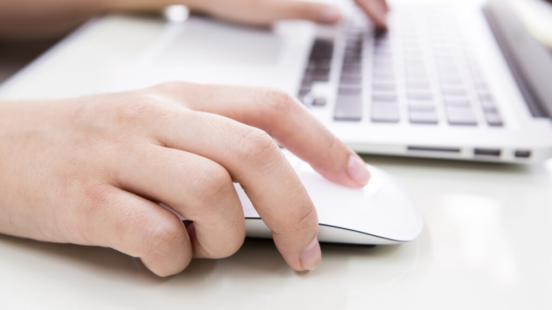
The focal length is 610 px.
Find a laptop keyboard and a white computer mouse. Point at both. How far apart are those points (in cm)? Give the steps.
Laptop keyboard: pixel (405, 74), depth ≈ 36.3 cm
White computer mouse: pixel (351, 209), depth ≈ 25.9 cm
Gap across the image ≈ 8.5 cm
Depth gap = 36.3 - 25.9 = 10.4 cm
Straight-line distance = √(gap across the image² + depth gap²) = √(8.5² + 10.4²) = 13.4 cm
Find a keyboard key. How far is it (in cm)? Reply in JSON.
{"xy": [461, 115], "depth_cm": 31.6}
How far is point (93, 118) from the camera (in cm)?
26.9
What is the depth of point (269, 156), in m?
0.24
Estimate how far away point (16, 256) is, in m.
0.26
